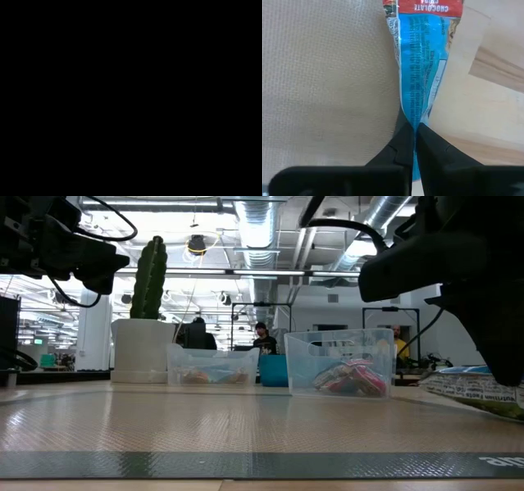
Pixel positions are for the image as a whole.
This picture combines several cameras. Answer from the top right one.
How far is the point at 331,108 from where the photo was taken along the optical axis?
4.95 inches

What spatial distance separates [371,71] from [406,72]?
0.038 m

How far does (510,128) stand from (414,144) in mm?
127

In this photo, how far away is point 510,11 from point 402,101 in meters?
0.113

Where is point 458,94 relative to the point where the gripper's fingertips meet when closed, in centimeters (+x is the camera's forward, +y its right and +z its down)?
(3.4, 4.0, -2.1)

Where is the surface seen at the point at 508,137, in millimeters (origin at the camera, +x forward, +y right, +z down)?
(165, 109, 38)

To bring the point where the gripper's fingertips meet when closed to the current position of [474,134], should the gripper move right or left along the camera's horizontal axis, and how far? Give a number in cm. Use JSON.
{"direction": "right", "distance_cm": 6.0}

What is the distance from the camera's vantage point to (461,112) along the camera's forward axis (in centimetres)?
14.8

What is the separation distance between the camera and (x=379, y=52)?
12.1 centimetres

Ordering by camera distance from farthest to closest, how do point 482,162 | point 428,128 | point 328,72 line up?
point 482,162
point 328,72
point 428,128

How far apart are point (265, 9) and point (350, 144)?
10.2 centimetres

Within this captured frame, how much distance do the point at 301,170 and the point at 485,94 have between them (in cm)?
14.9

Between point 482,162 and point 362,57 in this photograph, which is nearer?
point 362,57

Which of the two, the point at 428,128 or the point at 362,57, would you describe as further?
the point at 362,57

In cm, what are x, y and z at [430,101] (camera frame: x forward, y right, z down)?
(10.1, 2.1, 0.2)

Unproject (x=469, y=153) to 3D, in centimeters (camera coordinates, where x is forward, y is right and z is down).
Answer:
(16.1, 7.0, 5.2)

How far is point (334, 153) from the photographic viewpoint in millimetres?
136

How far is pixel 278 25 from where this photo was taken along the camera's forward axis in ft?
0.349

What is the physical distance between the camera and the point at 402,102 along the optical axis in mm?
98

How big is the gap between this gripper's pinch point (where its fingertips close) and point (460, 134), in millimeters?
66

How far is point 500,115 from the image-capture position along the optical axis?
156 millimetres

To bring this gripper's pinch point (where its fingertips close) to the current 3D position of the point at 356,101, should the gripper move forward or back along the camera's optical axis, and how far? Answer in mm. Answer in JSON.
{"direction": "forward", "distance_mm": 19}

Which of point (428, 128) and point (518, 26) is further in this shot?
point (518, 26)

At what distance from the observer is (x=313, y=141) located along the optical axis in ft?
0.426

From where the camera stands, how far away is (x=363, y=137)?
13.7 centimetres

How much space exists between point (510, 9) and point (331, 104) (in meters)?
0.150

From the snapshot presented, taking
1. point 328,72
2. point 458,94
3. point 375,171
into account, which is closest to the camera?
point 375,171
